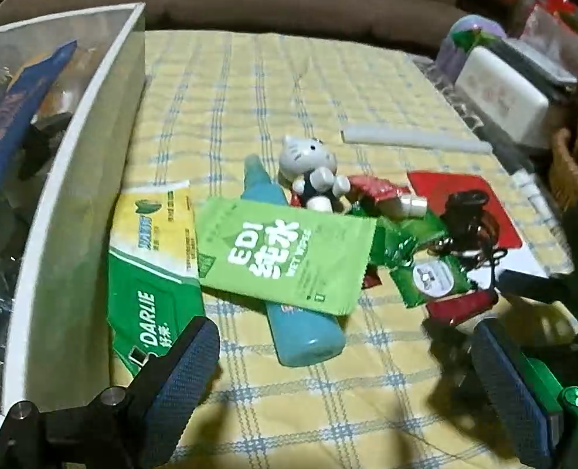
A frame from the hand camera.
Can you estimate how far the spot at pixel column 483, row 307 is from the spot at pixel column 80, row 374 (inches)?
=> About 10.1 inches
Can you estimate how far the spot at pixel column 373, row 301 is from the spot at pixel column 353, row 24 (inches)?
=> About 39.9 inches
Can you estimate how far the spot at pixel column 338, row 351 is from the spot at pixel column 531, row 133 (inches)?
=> About 15.5 inches
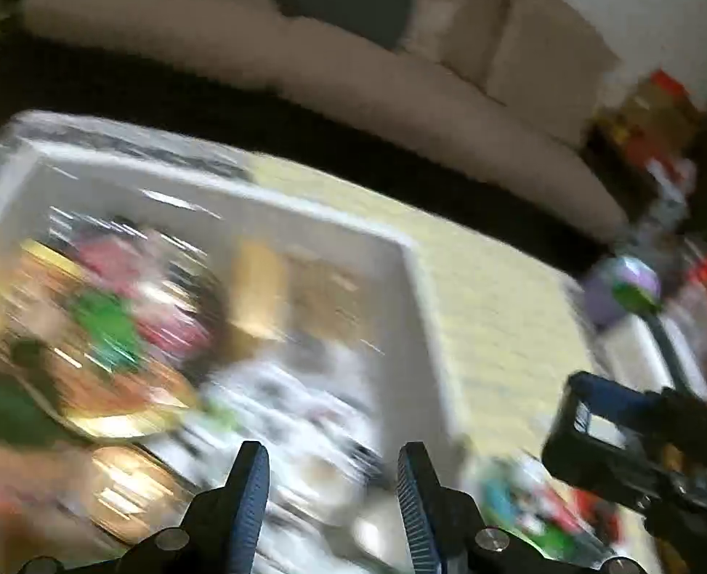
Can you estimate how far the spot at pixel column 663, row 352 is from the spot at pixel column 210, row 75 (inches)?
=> About 39.1 inches
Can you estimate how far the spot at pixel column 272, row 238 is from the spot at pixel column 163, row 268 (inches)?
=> About 3.5 inches
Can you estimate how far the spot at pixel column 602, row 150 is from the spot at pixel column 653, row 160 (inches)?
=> About 19.4 inches
